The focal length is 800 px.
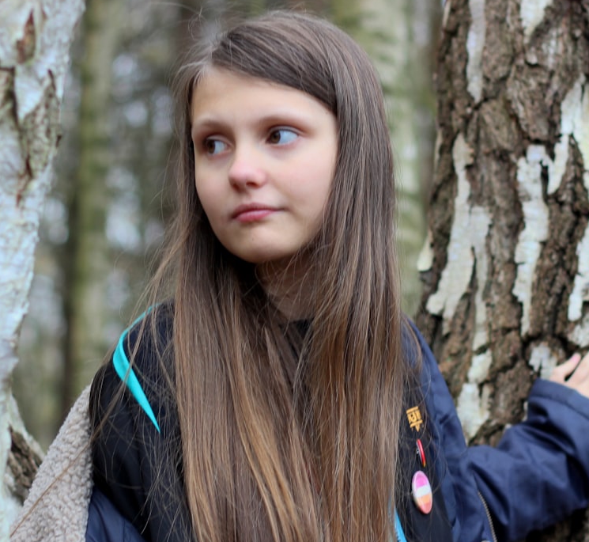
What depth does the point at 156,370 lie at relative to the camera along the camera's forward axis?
68.7 inches

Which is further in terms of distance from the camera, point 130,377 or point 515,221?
point 515,221

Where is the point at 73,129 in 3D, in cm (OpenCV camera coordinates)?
(-232, -149, 839)

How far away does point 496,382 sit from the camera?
2311 mm

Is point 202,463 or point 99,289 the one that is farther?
point 99,289

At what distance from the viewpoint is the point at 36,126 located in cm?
97

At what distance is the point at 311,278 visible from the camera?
6.25 feet

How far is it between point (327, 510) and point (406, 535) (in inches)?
9.5

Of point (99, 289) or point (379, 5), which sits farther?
point (99, 289)

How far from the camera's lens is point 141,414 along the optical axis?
168 centimetres

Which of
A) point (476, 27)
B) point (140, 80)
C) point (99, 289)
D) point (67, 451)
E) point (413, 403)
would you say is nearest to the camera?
point (67, 451)

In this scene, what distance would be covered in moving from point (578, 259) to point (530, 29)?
660 millimetres

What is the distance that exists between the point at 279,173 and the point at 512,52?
97cm

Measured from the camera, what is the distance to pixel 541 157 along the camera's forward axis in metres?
2.28

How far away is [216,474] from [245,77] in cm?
86

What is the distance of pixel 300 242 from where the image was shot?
180 centimetres

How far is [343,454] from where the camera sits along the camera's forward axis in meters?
1.79

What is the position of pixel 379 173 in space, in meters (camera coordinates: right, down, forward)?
(0.20, -0.23, 1.94)

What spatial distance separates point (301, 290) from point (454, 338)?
27.1 inches

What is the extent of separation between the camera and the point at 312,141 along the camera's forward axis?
1.78m

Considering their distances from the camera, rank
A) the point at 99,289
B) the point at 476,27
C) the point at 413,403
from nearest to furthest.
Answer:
the point at 413,403 → the point at 476,27 → the point at 99,289

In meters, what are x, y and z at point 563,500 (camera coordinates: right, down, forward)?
(0.70, 0.60, 2.10)

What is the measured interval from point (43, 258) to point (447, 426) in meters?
8.15
